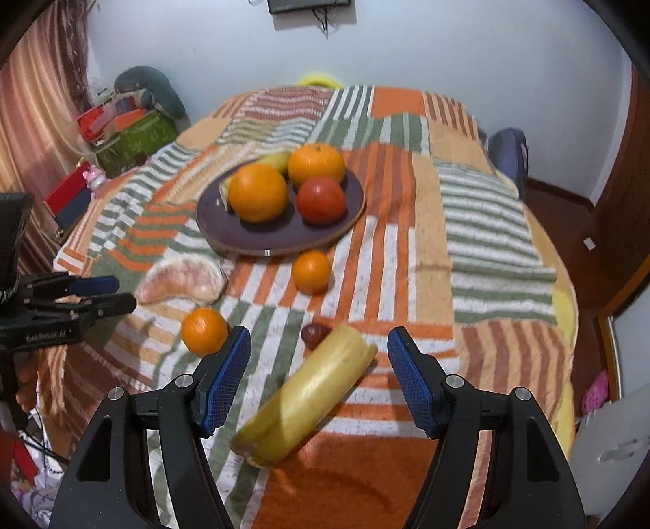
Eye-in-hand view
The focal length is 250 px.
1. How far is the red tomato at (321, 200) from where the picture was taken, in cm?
22.9 cm, roughly.
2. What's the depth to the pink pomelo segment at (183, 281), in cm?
It's roughly 20.9 cm from the lens.
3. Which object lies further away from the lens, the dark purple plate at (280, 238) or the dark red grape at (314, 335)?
The dark purple plate is the more distant one.
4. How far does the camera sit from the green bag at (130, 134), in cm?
About 99.3 cm from the camera.
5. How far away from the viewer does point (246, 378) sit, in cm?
16.0 cm.
